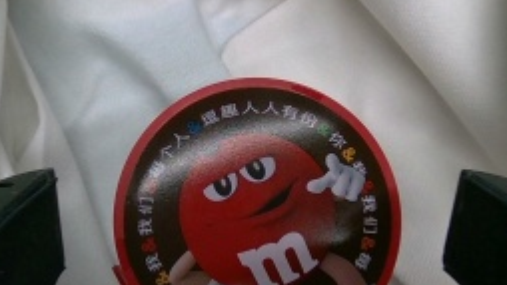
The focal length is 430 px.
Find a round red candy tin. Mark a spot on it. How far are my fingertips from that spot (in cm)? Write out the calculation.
Where the fingertips would meet: at (262, 216), depth ~ 11.4 cm
Round red candy tin: at (256, 206), depth ~ 9.4 cm
Forward = object depth - fingertip depth = 9.4 - 11.4 = -2.0 cm
Right of the fingertips ~ -0.3 cm
Down from the fingertips ~ -0.3 cm
Distance = sqrt(forward**2 + right**2 + down**2) = sqrt((-2.0)**2 + (-0.3)**2 + (-0.3)**2) = 2.0 cm
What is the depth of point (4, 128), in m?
0.15
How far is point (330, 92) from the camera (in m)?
0.17
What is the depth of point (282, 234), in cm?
9.3
